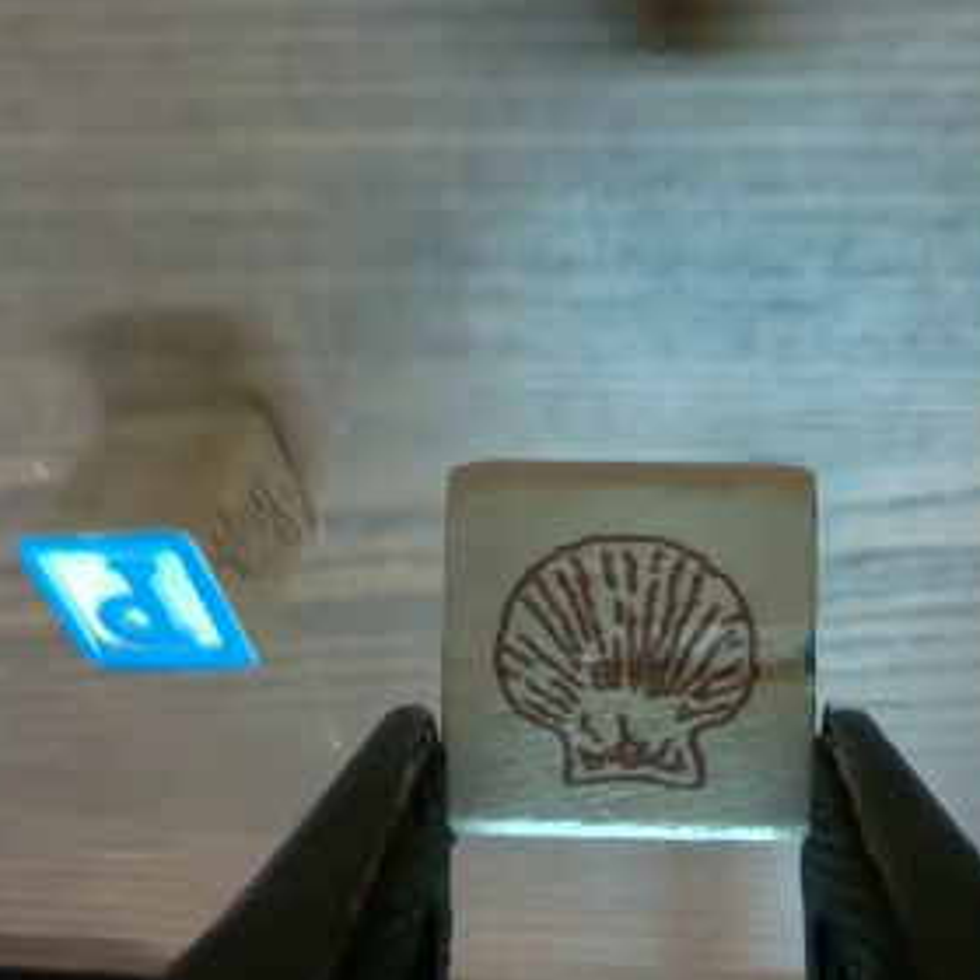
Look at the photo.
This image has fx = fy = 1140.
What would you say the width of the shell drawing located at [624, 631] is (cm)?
2.1cm.

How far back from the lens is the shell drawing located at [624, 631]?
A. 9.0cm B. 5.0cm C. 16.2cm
A.

